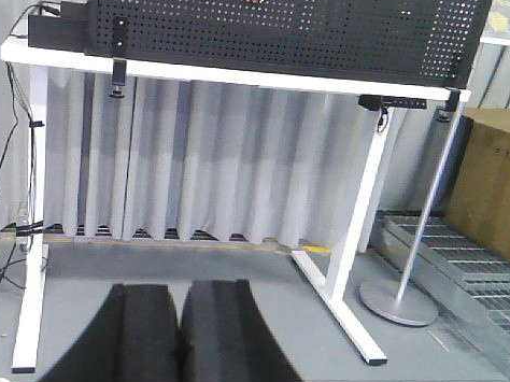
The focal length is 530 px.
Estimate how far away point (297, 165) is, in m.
2.17
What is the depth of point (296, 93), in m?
2.06
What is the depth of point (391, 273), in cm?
221.5
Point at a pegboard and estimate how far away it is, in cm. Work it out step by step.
Location: (383, 15)
Edges: (90, 18), (485, 18)
Size in the image = 485 - 90 = 395 px
True size ≈ 98.0 cm
Depth = focal length × true size / size in the image = 530 × 98.0 / 395 = 131.5 cm
